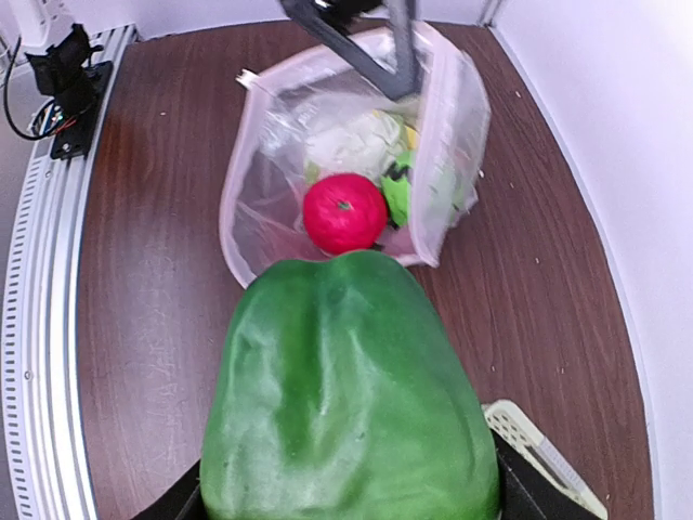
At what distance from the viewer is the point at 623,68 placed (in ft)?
1.239

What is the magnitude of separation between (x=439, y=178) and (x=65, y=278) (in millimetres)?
428

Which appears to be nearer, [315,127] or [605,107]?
[315,127]

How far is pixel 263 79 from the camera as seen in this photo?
0.197m

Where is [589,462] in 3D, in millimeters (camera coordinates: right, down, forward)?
(300, 258, 346)

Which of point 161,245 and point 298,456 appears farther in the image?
point 161,245

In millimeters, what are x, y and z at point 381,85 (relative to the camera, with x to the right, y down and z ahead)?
(15, -86, 170)

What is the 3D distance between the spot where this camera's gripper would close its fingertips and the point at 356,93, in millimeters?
179

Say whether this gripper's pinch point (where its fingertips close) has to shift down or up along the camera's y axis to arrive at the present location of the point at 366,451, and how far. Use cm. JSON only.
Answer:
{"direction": "up", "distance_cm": 2.0}

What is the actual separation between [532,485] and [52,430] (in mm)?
459

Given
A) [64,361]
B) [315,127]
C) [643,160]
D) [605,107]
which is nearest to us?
[315,127]

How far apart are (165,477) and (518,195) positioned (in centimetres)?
54.6

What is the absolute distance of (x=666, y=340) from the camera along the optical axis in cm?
37.2

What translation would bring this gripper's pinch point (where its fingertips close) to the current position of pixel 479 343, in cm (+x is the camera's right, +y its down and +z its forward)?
(14.0, 4.1, 29.3)

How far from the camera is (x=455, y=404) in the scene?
0.068 meters

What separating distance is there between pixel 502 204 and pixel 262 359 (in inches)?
17.82

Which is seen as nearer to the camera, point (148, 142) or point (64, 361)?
point (64, 361)

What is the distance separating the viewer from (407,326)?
0.250 feet

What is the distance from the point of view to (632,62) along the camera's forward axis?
35.8 cm

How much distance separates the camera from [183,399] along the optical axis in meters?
0.326

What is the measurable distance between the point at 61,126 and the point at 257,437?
581 millimetres

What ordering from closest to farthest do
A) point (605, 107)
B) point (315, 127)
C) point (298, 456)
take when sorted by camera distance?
point (298, 456) → point (315, 127) → point (605, 107)

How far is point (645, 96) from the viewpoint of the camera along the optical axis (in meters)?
0.355

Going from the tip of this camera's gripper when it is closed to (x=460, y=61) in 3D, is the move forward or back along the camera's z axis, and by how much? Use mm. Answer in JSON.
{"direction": "forward", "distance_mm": 57}

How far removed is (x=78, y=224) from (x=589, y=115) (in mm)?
748

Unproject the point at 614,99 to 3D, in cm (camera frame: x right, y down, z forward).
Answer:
(38.8, -23.4, 41.1)

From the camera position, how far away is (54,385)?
11.91 inches
